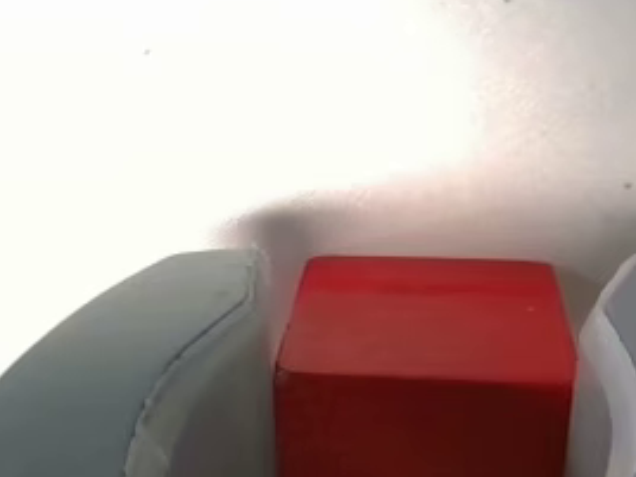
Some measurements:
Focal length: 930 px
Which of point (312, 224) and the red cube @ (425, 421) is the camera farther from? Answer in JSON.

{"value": "point (312, 224)"}

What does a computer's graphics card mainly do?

A graphics card mainly processes and produces the images shown on a computer's screen.

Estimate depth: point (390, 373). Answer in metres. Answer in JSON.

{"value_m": 0.116}

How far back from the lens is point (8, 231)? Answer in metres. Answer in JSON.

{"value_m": 0.162}

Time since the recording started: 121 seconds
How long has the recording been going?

The recording has been going for 121 seconds.

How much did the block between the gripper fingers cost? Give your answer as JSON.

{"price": null, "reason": "The photo doesn't show what the block cost, so I can't tell."}

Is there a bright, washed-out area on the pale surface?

Yes, a large part of the surface is washed out by bright light.

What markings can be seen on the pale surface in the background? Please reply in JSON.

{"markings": "a few small dark specks"}

